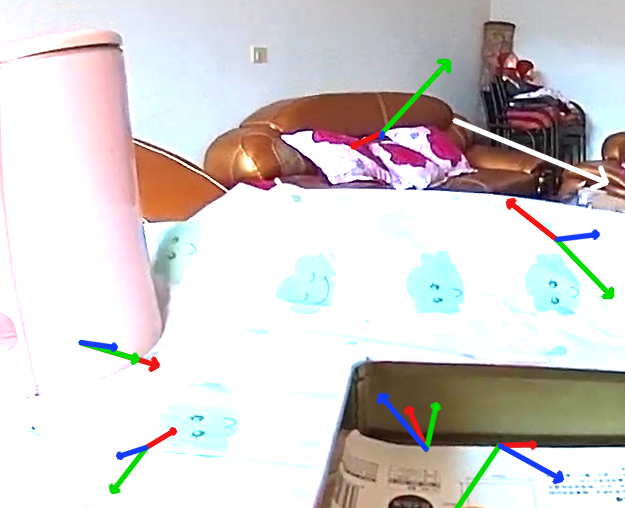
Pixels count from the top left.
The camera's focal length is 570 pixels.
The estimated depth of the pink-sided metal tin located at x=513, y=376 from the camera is 23.6 centimetres.
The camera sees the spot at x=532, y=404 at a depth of 23.8 centimetres.
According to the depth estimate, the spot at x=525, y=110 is 399.9 centimetres from the camera.
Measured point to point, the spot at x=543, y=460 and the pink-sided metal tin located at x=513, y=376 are 4.3 centimetres apart.
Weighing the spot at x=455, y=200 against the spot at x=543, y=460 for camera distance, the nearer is the spot at x=543, y=460.
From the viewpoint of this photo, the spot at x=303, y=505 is 21.7 centimetres away.
